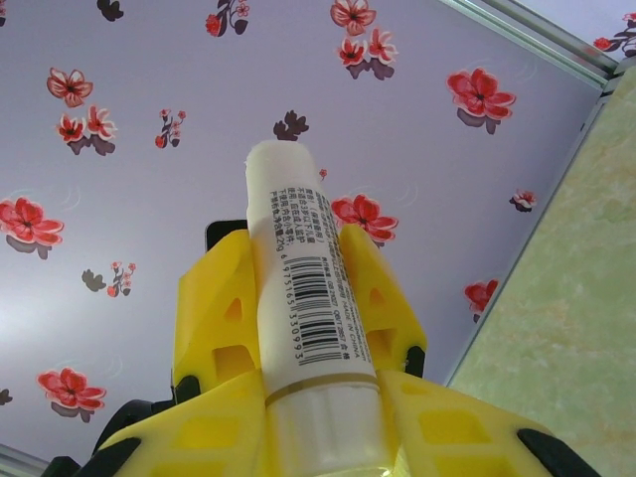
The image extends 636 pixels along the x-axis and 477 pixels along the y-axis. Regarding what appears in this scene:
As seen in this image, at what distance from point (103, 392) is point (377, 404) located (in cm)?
76.7

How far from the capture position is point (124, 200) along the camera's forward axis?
0.636m

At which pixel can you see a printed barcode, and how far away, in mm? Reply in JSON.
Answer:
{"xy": [316, 313], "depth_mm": 79}

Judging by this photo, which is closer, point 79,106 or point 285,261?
point 285,261

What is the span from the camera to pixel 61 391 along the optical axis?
680 millimetres

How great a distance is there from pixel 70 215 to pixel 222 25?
0.396 m

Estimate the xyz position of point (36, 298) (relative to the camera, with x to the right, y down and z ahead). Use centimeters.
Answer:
(-48.6, 10.2, 65.5)

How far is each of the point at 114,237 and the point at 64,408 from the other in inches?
13.05

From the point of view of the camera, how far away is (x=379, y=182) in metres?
0.644

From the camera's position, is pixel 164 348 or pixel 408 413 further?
pixel 164 348

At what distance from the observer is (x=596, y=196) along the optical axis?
480 mm

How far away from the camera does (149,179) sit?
2.076 ft

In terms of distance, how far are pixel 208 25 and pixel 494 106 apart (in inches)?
18.80

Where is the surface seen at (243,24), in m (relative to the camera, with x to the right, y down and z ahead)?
(-0.121, -0.338, 0.603)

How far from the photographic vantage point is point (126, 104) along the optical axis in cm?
61.5

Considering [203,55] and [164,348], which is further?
[164,348]

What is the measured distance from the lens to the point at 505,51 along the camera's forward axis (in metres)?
0.618

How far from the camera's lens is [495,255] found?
26.27 inches
